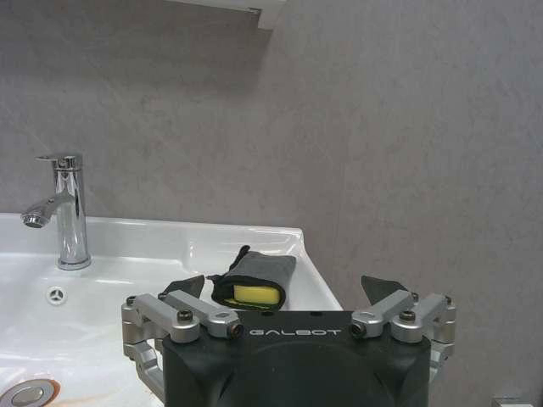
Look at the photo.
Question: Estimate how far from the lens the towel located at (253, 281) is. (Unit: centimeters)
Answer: 48.0 cm

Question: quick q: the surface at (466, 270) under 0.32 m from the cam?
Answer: no

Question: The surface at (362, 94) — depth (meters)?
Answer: 0.643 m

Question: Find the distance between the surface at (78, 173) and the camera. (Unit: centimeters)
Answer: 52.8 cm

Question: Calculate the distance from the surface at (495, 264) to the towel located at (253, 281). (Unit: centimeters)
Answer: 61.2 cm

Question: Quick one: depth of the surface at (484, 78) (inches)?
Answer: 26.3 in

